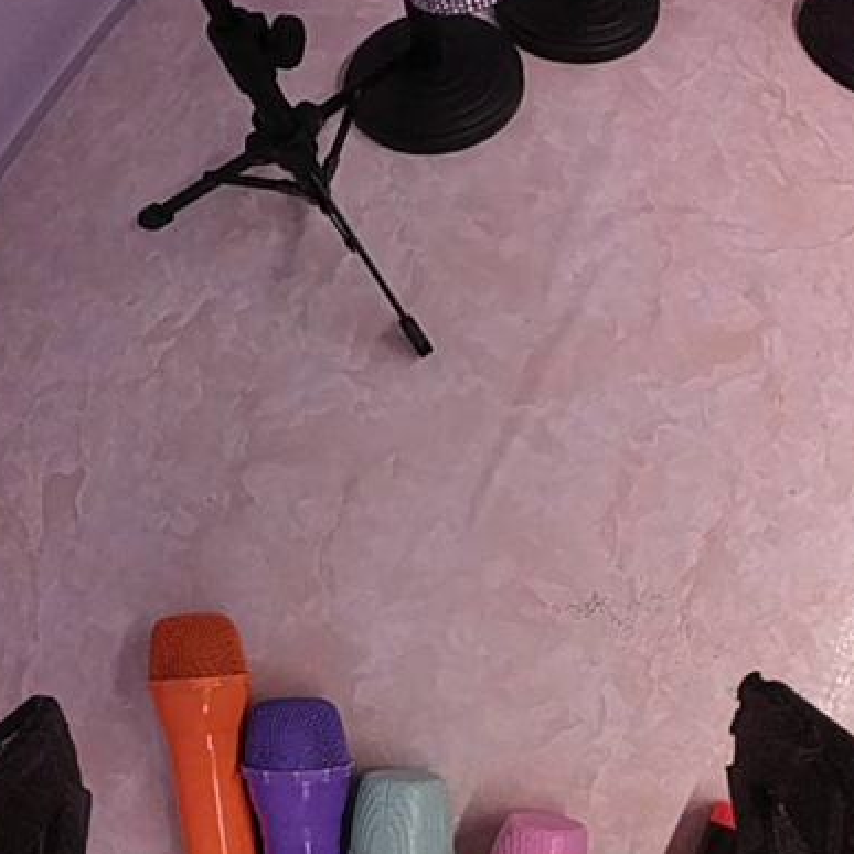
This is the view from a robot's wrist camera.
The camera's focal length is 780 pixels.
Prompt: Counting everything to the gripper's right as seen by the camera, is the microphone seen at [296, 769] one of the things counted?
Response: No.

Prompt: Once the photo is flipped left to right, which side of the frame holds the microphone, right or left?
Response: Right.

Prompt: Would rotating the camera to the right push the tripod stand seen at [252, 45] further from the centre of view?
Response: Yes.

